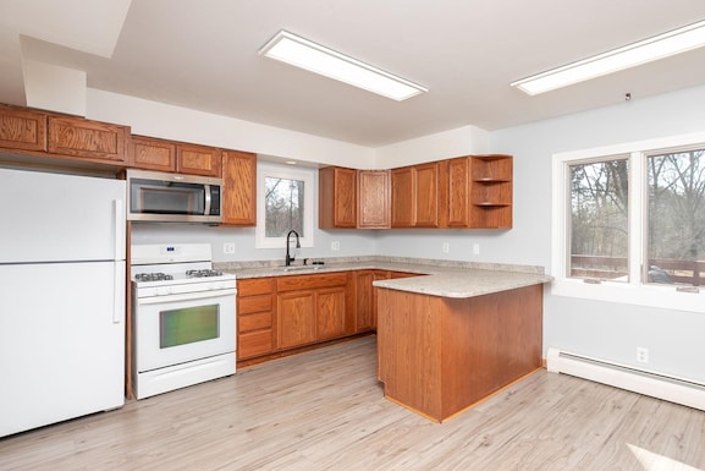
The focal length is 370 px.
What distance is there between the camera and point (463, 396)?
274cm

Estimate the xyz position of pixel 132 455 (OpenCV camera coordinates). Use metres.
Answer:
(-1.32, 1.32, 2.21)

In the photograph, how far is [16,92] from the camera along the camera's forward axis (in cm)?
236

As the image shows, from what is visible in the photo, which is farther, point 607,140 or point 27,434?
point 607,140

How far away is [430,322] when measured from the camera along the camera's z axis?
2634 mm

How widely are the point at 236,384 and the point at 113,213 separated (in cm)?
172

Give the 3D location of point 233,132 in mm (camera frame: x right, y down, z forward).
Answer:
(-1236, -1068, 3894)

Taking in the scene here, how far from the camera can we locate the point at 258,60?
2580 mm

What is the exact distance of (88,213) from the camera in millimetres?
2642

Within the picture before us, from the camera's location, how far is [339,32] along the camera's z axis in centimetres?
221

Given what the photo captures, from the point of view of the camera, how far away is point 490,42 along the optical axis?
2.31m

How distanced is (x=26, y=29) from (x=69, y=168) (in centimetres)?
166

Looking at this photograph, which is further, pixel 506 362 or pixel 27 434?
pixel 506 362

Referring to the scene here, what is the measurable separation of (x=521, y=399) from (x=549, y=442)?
63cm

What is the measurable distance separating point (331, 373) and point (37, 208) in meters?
2.60

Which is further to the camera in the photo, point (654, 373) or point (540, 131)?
point (540, 131)

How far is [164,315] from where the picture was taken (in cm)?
305

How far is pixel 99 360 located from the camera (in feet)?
8.72

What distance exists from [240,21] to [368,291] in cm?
324

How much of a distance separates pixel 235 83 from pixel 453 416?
10.1ft

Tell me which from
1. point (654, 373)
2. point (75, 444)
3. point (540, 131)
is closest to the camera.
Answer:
point (75, 444)

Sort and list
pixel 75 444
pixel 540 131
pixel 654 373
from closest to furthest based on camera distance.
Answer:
pixel 75 444 → pixel 654 373 → pixel 540 131

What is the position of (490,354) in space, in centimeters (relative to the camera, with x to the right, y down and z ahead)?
(115, 99, 300)
